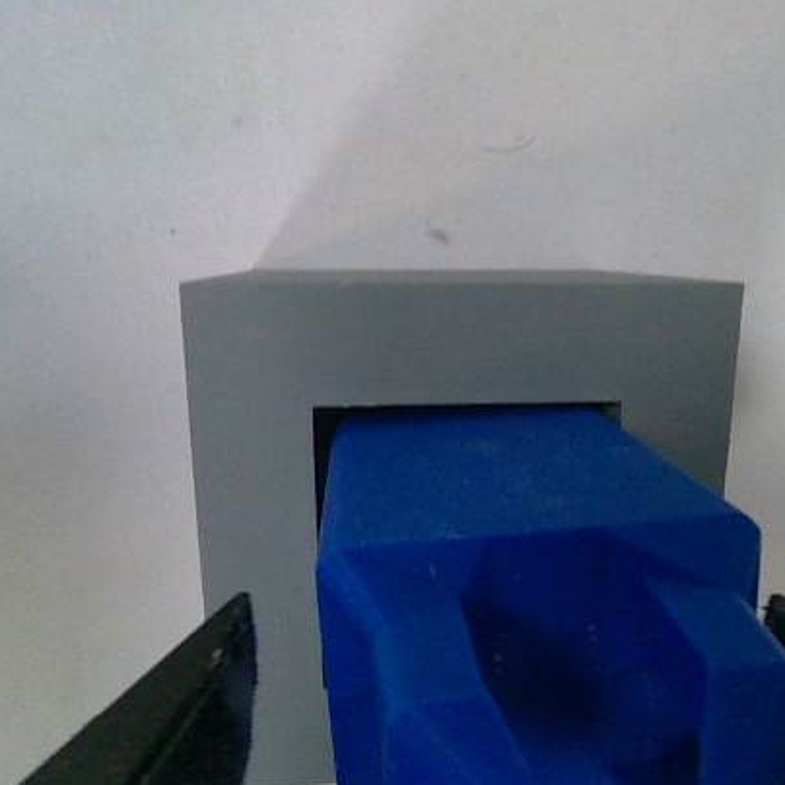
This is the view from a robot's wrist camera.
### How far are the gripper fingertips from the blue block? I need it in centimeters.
2.1 centimeters.

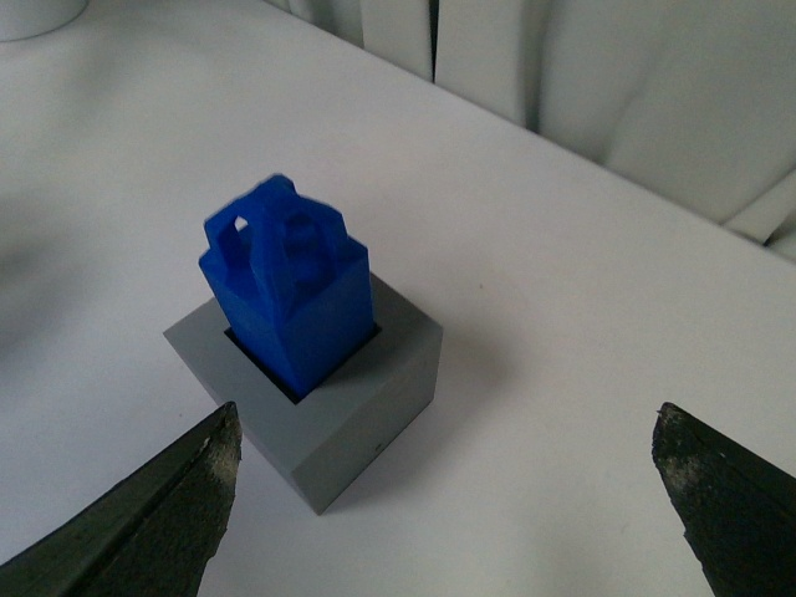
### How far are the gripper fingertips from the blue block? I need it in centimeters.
8.4 centimeters.

